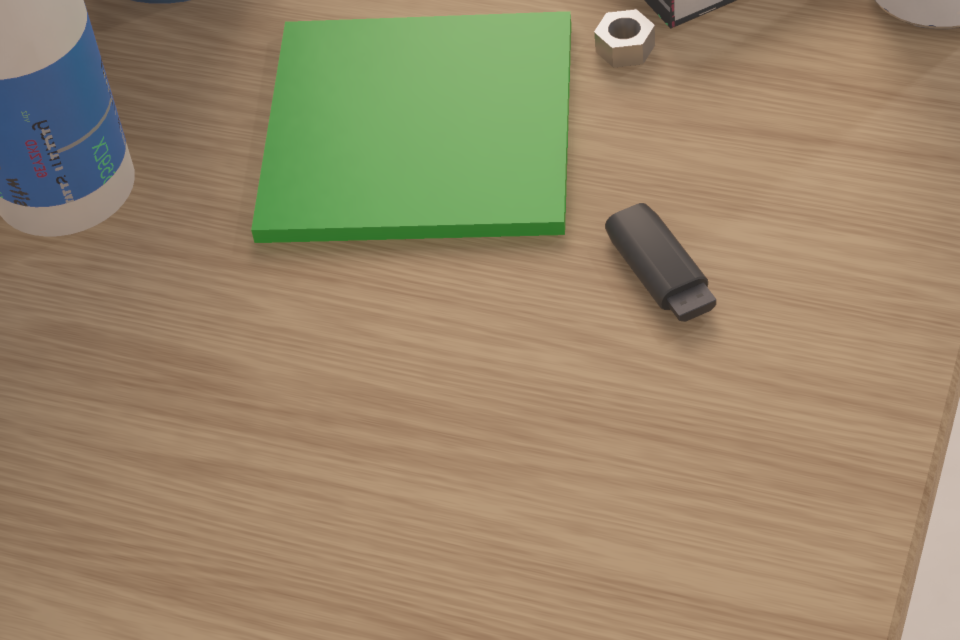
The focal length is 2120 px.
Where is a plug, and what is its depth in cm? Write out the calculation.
Position in the image: (660, 262)
Edge pixels: (639, 278), (682, 246)
Apparent span = sqrt((682 - 639)**2 + (278 - 246)**2) = 54 px
Actual span ~ 1.8 cm
Distance = focal length * actual span / apparent span = 2120 * 1.8 / 54 = 70.7 cm
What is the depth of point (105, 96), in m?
0.727
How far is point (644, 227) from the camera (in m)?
0.711
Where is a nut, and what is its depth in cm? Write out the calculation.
Position in the image: (621, 29)
Edge pixels: (595, 40), (654, 36)
Apparent span = sqrt((654 - 595)**2 + (40 - 36)**2) = 59 px
Actual span ~ 2.2 cm
Distance = focal length * actual span / apparent span = 2120 * 2.2 / 59 = 79.1 cm
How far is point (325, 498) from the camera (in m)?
0.662
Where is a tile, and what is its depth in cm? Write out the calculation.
Position in the image: (418, 129)
Edge pixels: (267, 131), (567, 123)
Apparent span = sqrt((567 - 267)**2 + (131 - 123)**2) = 300 px
Actual span ~ 10.8 cm
Distance = focal length * actual span / apparent span = 2120 * 10.8 / 300 = 76.3 cm
